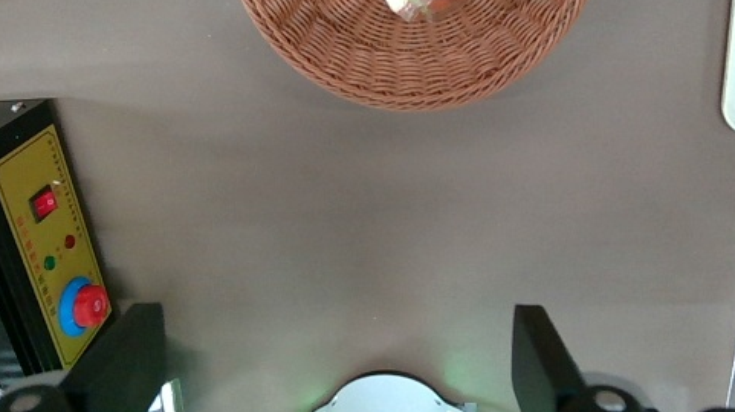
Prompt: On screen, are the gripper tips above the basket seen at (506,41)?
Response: no

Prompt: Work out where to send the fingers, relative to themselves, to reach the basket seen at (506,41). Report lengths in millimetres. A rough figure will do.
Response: 114 mm right / 64 mm up / 352 mm forward

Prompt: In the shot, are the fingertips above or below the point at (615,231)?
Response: below

